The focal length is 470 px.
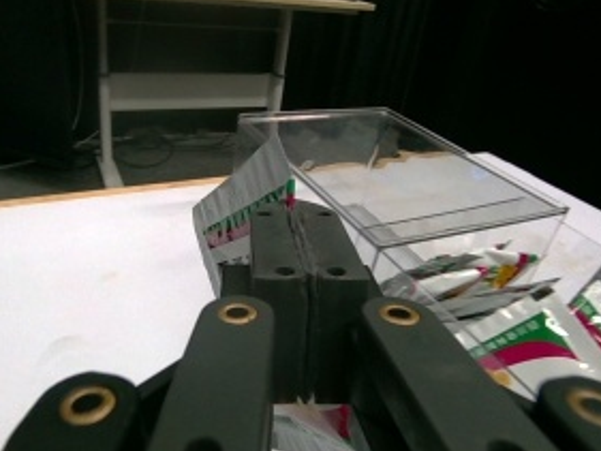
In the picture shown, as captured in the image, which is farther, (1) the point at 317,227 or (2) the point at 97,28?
(2) the point at 97,28

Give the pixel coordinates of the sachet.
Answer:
(244, 208)

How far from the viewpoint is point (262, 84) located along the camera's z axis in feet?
6.65

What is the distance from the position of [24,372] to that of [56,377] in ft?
0.06

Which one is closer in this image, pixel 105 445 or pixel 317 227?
pixel 105 445

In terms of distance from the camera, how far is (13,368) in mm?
262

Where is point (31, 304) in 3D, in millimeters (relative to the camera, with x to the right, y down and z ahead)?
(-189, 56, 306)

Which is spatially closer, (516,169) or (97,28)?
(516,169)

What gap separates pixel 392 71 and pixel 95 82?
1514 millimetres

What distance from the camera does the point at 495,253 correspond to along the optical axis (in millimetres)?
310

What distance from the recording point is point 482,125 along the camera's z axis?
5.080 feet

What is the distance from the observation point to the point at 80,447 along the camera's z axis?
0.154 ft

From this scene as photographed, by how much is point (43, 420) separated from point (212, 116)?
88.90 inches

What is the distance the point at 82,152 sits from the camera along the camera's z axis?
71.29 inches

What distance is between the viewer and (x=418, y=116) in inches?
63.89

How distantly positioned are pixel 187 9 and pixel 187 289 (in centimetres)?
170.0

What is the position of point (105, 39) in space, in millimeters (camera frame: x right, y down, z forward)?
(-678, -650, 1530)

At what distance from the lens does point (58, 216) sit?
0.40 m
